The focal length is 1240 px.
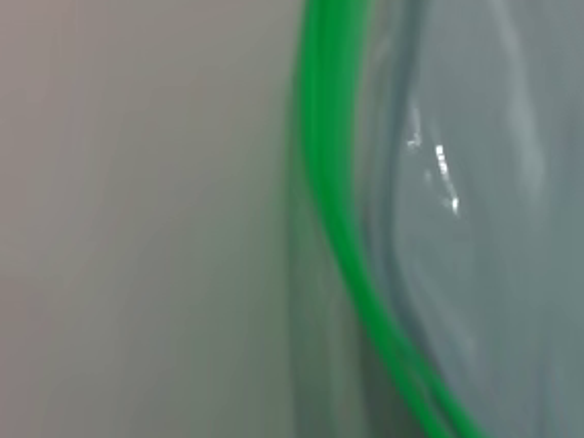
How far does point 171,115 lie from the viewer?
0.210 meters

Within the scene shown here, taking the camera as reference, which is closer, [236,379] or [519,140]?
[236,379]

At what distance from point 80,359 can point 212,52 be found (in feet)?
0.196

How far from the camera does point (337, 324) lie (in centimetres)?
21.7

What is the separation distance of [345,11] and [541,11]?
0.054 meters

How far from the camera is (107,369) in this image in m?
0.192

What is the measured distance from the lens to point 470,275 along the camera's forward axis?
0.781ft

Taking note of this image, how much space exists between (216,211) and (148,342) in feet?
0.086

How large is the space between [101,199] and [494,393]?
0.084 metres

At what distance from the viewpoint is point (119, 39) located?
0.209 m

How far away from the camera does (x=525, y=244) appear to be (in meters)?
0.249

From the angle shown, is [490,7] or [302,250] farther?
[490,7]

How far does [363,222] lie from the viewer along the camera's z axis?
22.7 centimetres

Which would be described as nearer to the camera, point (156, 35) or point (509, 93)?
point (156, 35)

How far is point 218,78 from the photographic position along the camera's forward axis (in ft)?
0.712

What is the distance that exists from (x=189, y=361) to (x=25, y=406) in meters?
0.027

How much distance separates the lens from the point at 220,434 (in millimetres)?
199

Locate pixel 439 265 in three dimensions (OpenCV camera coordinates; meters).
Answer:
(0.028, 0.009, 0.235)

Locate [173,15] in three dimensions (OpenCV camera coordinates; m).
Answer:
(-0.020, -0.034, 0.216)

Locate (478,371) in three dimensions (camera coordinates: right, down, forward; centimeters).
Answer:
(3.5, 2.9, 23.3)

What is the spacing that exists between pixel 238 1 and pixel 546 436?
3.98 inches
